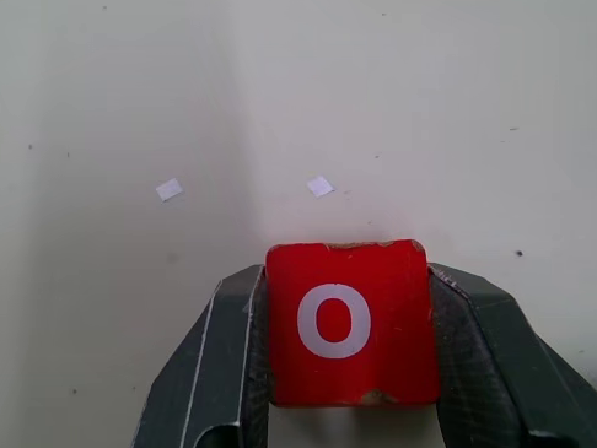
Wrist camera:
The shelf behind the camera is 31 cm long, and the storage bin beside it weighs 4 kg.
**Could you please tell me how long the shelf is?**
The shelf is 31 cm long.

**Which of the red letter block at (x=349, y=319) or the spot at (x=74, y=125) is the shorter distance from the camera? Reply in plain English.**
The red letter block at (x=349, y=319), I think.

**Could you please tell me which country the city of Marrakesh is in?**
Morocco

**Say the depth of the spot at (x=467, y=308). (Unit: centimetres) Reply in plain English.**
7.6 cm or so.

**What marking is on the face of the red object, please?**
A white letter O or zero

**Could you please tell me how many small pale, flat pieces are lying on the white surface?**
There are two small pale pieces on the surface.

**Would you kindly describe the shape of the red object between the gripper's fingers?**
A cube with slightly rounded corners

